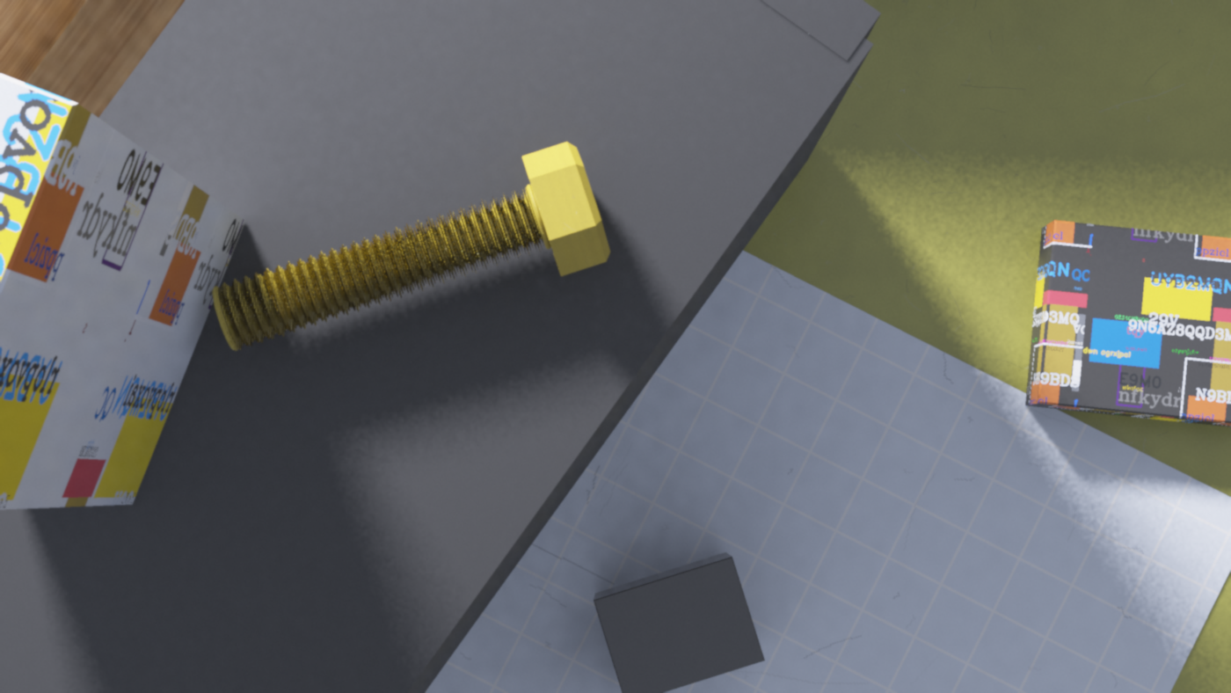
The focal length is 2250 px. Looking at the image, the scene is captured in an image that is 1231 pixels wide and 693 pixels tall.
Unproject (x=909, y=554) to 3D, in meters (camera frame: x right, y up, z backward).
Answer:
(0.116, -0.082, -0.885)

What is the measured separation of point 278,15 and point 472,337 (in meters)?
0.110

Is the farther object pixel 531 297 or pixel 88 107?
pixel 88 107

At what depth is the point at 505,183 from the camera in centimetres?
65.6

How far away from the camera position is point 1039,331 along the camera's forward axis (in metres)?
0.872

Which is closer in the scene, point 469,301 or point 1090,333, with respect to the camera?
point 469,301

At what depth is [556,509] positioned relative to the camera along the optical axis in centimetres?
87.8

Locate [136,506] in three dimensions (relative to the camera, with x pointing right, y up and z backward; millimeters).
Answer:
(-138, -46, -650)

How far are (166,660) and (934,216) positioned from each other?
1.254ft

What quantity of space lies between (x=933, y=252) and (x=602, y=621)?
20.1cm

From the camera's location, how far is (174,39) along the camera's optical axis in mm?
659

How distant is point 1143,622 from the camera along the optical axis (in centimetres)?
88.3

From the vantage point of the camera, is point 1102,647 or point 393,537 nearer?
point 393,537

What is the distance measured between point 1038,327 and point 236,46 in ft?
1.178

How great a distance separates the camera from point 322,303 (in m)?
0.634

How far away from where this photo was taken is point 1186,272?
33.96 inches

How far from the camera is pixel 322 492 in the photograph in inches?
25.60
